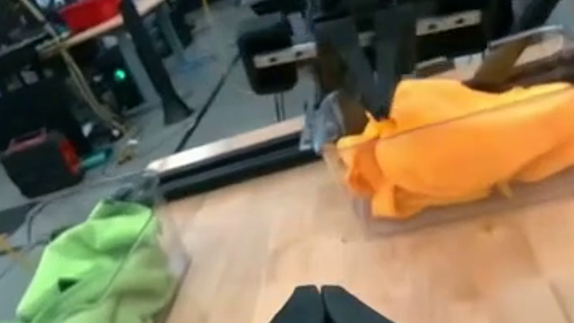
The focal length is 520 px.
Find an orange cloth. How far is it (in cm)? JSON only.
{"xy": [499, 139], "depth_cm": 42.6}
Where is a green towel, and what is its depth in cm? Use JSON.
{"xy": [103, 281], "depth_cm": 47.9}
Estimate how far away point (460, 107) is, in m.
0.458
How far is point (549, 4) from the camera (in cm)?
57.3
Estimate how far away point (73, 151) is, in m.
4.148
